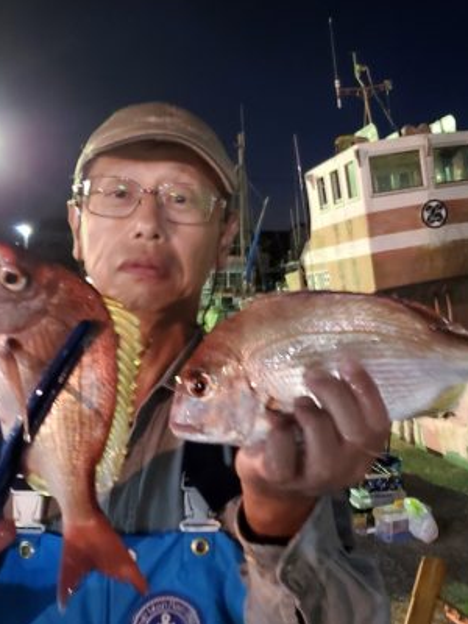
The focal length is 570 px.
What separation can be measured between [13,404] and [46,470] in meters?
0.17

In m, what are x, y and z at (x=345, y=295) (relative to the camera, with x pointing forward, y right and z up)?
(1.57, 0.31, 0.05)

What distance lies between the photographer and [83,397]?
4.59 ft

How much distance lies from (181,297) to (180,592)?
845 mm

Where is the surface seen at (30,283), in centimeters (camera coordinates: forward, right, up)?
(138, -48, 7)

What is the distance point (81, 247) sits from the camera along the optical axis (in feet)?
6.09

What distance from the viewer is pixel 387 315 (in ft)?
5.21

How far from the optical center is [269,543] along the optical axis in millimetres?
1489

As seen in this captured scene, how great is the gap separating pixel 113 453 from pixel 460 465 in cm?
903

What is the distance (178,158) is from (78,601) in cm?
133

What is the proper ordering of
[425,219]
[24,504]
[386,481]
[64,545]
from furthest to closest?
1. [425,219]
2. [386,481]
3. [24,504]
4. [64,545]

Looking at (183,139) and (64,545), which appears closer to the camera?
(64,545)

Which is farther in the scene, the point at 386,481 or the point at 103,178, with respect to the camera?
the point at 386,481

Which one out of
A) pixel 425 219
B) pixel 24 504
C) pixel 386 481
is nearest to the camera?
pixel 24 504

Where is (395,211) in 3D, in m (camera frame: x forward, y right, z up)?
(14.20, 4.08, 2.54)

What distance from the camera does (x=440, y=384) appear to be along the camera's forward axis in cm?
160

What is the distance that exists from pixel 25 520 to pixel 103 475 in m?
0.37

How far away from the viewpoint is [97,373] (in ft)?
4.64

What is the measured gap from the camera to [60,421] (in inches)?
54.3

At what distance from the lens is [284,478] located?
1390 millimetres

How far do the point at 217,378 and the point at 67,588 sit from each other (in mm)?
591

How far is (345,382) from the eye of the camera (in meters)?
1.50
